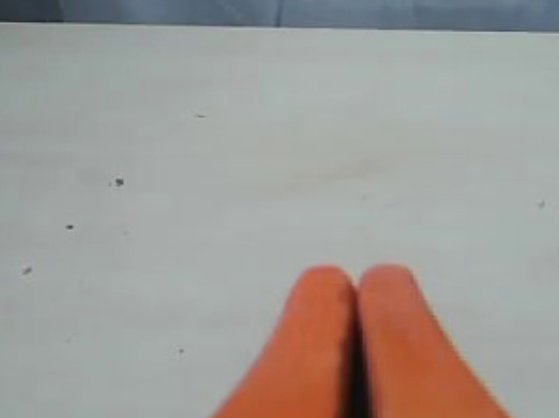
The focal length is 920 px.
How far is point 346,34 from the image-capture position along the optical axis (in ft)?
2.227

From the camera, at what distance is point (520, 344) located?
39.7 centimetres

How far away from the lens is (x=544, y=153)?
0.522 metres

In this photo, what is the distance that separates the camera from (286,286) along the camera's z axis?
437 mm

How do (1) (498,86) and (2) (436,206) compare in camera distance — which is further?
(1) (498,86)

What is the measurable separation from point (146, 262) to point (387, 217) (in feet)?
0.405

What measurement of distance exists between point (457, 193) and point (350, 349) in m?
0.408

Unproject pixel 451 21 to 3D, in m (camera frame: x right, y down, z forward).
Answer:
(0.137, -0.149, 0.717)

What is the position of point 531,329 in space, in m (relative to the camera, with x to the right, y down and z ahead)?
(0.110, 0.052, 0.404)

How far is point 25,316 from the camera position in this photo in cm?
43.0

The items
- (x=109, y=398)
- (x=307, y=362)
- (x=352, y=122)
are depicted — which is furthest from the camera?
(x=352, y=122)

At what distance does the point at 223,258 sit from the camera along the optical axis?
0.457 meters

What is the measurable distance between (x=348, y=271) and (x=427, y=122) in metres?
0.154

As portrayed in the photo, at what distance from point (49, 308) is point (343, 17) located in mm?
390

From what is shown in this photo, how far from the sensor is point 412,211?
48.2cm

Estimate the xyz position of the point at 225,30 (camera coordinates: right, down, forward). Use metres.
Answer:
(-0.042, -0.136, 0.695)

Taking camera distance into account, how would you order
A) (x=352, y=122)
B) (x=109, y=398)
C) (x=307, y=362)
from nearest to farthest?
(x=307, y=362) < (x=109, y=398) < (x=352, y=122)

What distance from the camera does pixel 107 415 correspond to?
379 mm

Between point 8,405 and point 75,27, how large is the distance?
39.1cm

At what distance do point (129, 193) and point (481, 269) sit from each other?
0.195 m

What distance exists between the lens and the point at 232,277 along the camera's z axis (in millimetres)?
445

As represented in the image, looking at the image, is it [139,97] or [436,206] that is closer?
[436,206]

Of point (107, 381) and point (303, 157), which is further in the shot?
point (303, 157)
